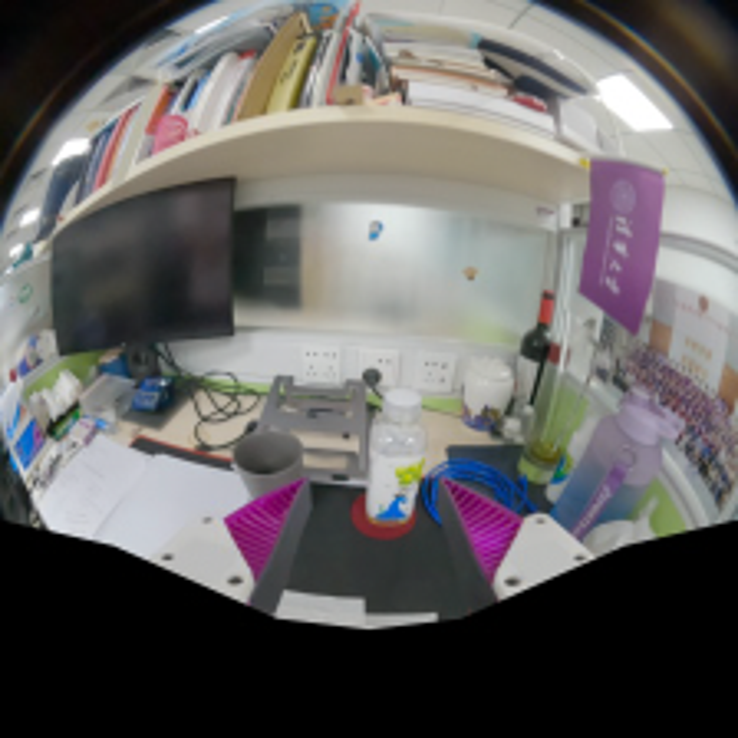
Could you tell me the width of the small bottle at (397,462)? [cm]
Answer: 5.2
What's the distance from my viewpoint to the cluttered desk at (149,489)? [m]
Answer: 0.318
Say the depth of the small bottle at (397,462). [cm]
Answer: 26.8
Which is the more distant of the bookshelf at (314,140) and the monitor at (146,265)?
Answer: monitor
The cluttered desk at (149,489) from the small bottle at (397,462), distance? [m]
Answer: 0.392
